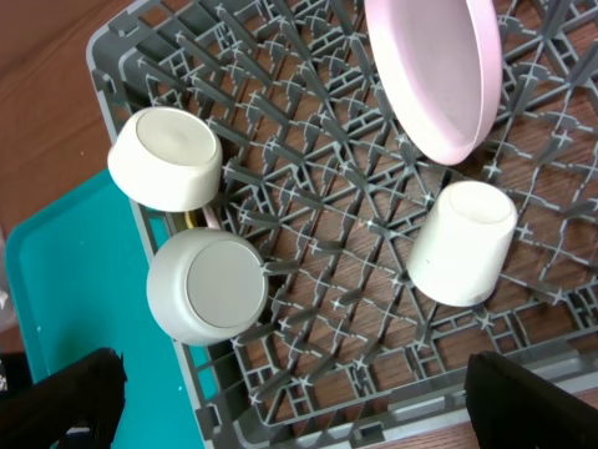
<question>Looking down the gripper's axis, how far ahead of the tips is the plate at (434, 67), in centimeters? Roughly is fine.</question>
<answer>roughly 29 cm</answer>
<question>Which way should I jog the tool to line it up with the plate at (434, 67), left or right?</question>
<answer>right</answer>
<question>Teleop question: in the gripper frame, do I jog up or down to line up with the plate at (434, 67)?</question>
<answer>up</answer>
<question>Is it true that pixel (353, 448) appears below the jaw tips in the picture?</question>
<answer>yes</answer>
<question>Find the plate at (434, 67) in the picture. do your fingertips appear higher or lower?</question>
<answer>lower</answer>
